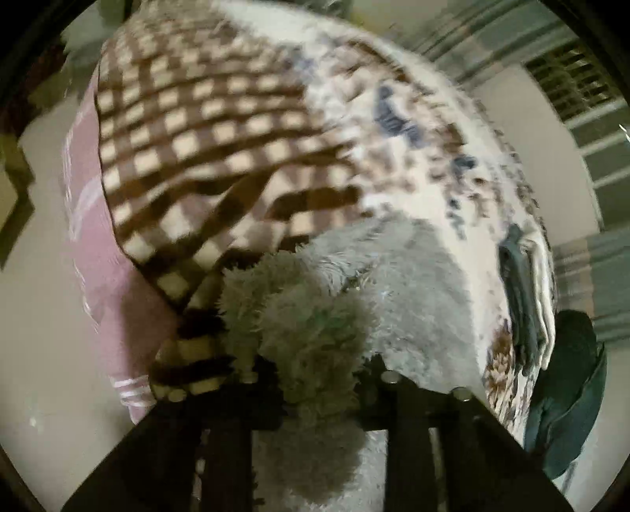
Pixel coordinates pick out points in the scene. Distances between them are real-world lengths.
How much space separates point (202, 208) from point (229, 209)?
0.64 inches

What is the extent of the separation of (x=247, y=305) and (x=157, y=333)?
0.166 feet

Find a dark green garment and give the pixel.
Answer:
(567,394)

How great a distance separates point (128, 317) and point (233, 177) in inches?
4.02

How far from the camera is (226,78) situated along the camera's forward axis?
0.494 feet

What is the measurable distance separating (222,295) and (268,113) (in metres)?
0.147

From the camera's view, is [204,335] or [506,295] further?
[506,295]

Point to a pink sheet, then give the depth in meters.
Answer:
[118, 299], 0.091 meters

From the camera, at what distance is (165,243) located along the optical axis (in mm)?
109

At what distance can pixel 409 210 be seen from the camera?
0.708 feet

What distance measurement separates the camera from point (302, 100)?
0.189 metres

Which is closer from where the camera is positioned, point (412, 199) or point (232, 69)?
point (232, 69)

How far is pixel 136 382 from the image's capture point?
86 mm

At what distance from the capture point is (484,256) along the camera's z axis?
0.290 metres

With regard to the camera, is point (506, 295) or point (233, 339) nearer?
point (233, 339)

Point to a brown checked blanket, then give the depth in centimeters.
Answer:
[205, 130], 13.3 centimeters

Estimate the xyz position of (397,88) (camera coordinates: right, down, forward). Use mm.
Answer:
(141, -308, 318)

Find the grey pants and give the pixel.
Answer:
[307,323]

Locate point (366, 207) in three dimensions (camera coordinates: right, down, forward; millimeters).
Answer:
(41, -47, 188)

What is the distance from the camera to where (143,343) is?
9.3 centimetres

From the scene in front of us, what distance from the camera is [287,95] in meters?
0.180
